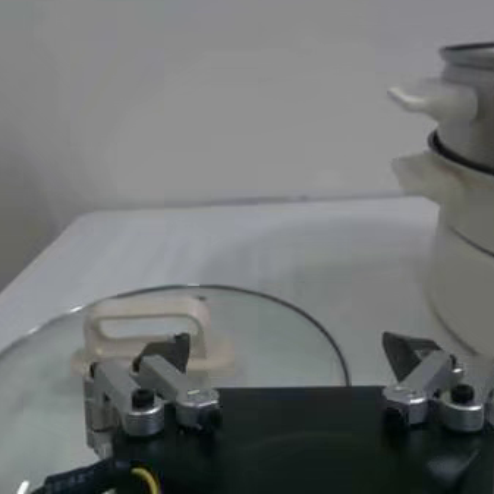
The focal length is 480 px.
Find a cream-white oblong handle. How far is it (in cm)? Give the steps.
Location: (441, 100)
Edge pixels: (396, 101), (477, 101)
Span in pixels = 477 − 396 = 81 px
Real span ≈ 5.2 cm
Distance from the camera = focal length × real span / span in pixels = 480 × 5.2 / 81 = 30.8 cm
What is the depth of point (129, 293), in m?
0.480
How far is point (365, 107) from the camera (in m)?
0.673
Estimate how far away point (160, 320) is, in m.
0.396
